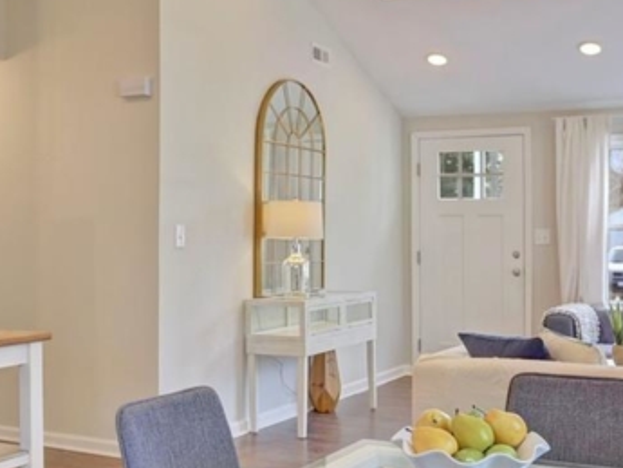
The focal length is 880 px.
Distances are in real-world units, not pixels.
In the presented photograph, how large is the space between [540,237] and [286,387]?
260 centimetres

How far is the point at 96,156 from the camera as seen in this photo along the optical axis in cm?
490

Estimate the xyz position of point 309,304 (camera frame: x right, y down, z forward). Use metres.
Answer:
(-0.01, 0.42, 5.31)

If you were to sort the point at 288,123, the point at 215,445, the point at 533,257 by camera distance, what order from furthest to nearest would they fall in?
the point at 533,257, the point at 288,123, the point at 215,445

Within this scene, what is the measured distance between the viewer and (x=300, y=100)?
5948 millimetres

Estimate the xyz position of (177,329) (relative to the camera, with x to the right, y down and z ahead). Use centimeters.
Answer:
(-72, 52, 481)

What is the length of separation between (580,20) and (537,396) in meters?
4.14

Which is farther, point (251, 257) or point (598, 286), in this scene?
point (598, 286)

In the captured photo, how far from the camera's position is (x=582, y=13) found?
18.6 feet

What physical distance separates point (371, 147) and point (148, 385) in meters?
3.04

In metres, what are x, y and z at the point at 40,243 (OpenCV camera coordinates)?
(-1.53, 0.05, 5.08)

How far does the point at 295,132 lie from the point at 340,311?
48.2 inches

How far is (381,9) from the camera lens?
19.8 ft

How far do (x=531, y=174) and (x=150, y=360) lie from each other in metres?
3.77

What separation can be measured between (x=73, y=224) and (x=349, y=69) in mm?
2605

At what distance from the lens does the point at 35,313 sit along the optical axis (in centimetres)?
508

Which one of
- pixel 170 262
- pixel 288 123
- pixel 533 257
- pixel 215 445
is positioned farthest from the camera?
pixel 533 257

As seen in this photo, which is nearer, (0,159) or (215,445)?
(215,445)

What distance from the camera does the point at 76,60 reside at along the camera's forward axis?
4977 millimetres

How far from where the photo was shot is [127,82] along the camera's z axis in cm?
477

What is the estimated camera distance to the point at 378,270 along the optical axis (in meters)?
7.04

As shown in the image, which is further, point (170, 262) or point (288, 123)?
point (288, 123)

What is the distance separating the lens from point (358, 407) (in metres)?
6.05
